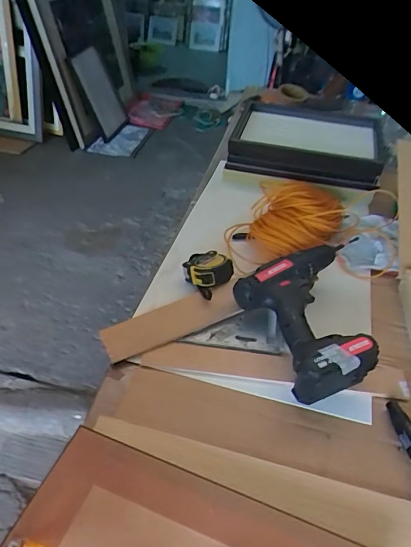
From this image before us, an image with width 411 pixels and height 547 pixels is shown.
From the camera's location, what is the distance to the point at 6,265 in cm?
185.8

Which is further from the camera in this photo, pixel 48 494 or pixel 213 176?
pixel 213 176

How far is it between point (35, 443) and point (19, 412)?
0.114 metres

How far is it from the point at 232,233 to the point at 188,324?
0.253 meters

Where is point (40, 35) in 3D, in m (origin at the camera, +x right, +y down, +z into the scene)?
(-0.944, -1.365, 2.477)

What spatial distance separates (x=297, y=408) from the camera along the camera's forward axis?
55.4 cm

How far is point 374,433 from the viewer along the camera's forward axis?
1.754 ft

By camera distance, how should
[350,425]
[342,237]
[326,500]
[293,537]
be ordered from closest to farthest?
[293,537]
[326,500]
[350,425]
[342,237]

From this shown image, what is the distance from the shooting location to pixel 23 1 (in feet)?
7.820

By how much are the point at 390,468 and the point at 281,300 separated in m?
0.247

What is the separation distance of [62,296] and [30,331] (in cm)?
20.8

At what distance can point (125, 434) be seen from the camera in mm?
516

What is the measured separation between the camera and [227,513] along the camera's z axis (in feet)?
1.408

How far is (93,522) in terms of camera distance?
416 mm

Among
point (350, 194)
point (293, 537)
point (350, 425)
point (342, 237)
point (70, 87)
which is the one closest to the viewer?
point (293, 537)

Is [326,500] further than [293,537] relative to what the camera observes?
Yes

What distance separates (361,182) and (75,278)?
4.249ft

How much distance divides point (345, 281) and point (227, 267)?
22.2 cm

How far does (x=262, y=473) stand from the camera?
0.489 m

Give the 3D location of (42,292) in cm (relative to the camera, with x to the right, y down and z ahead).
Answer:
(-65.5, 7.9, 174.3)

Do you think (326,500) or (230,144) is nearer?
(326,500)

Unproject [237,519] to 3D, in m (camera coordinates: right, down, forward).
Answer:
(0.031, 0.242, 0.426)

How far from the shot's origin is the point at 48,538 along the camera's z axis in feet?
1.329
